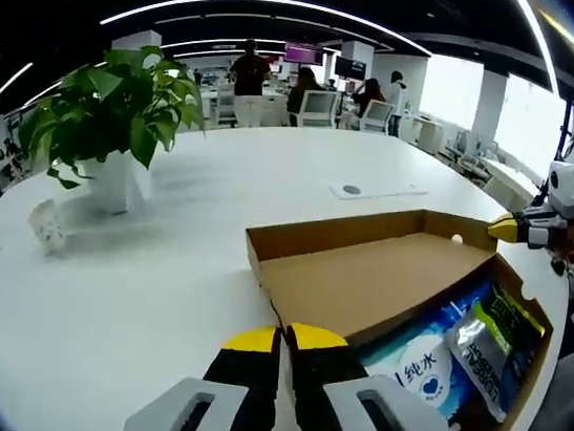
Question: From where this photo was taken, how far away is the lid at pixel [373, 282] (mm)?
Answer: 188 millimetres

Question: How far is the spot at pixel [403, 227] from the spot at pixel [221, 125] (mm)?
Answer: 2915 millimetres

Question: Tell me the distance between the spot at pixel [108, 129] and the lid at pixel [373, 282]. Give it in mm.
Answer: 390 millimetres

Question: Camera-to-spot at pixel [421, 158] range (mm)?
Answer: 804 millimetres

Question: Where along the depth axis is the spot at pixel [403, 227], counting from the camera (mm)?
Answer: 319 millimetres

